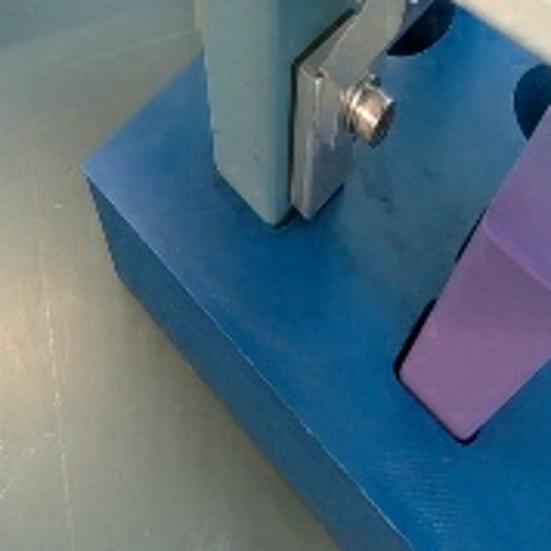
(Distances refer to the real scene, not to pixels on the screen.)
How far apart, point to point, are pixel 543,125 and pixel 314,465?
79 millimetres

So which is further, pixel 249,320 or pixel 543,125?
Pixel 249,320

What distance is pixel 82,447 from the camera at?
160 millimetres

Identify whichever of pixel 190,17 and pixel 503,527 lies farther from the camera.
Pixel 190,17

